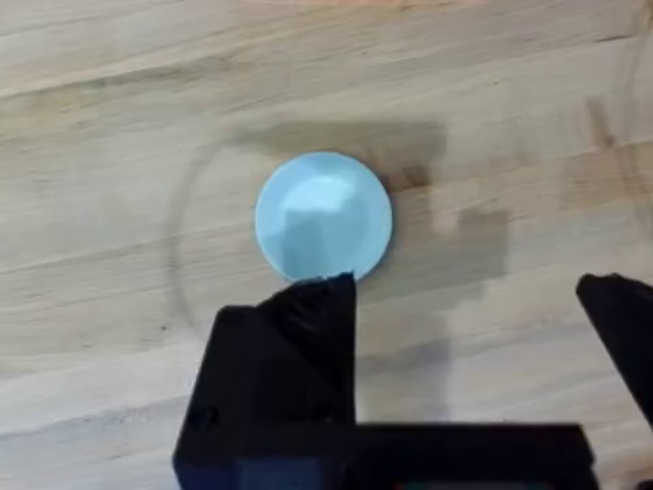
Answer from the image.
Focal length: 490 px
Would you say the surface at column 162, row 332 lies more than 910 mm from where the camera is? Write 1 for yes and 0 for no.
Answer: 0
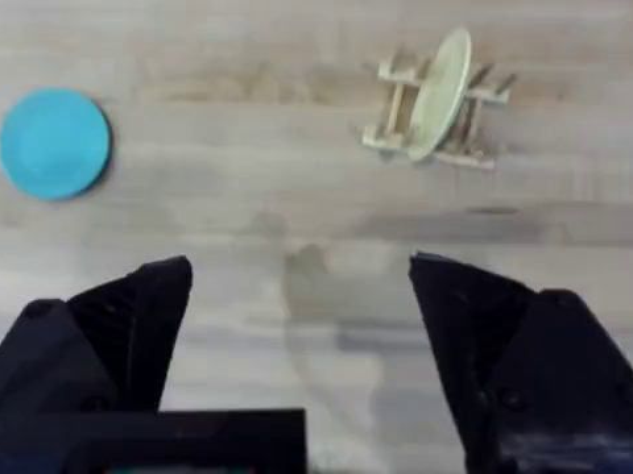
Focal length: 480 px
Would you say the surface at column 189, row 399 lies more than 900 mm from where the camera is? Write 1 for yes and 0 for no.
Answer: 0
